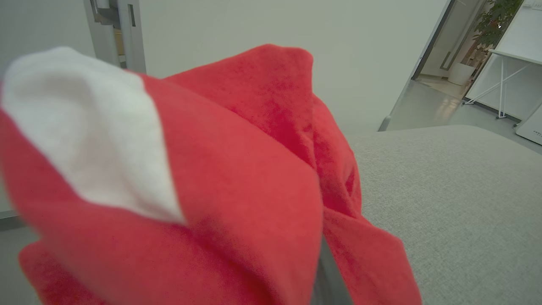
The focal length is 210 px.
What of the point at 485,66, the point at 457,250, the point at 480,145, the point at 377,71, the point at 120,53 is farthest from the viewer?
the point at 485,66

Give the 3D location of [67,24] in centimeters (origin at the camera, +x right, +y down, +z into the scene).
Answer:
(-33.8, -21.2, 32.1)

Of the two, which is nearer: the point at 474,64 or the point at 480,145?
the point at 480,145

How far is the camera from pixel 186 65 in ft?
1.459

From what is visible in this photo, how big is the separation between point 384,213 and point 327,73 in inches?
20.15

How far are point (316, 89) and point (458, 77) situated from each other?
4.071 metres

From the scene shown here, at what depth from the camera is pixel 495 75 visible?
2445 millimetres

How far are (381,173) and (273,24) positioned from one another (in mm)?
405

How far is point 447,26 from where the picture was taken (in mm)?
2896

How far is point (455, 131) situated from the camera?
51.8 centimetres

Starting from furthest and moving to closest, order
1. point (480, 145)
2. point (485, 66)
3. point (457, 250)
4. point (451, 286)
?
point (485, 66) → point (480, 145) → point (457, 250) → point (451, 286)

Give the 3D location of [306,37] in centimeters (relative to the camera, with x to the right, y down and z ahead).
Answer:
(9.3, -29.7, 53.1)

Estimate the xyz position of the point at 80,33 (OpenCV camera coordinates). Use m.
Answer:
(-0.327, -0.204, 0.336)

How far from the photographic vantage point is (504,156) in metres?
0.431

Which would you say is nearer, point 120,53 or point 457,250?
point 457,250

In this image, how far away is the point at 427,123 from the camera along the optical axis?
1827 millimetres

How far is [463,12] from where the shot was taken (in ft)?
9.389

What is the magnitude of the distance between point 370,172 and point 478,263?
0.141m

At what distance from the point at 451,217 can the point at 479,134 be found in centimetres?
48.1

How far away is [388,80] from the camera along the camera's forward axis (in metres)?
0.783

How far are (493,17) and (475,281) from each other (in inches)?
177.28

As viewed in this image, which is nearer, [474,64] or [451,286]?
[451,286]

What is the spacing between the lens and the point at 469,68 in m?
3.143
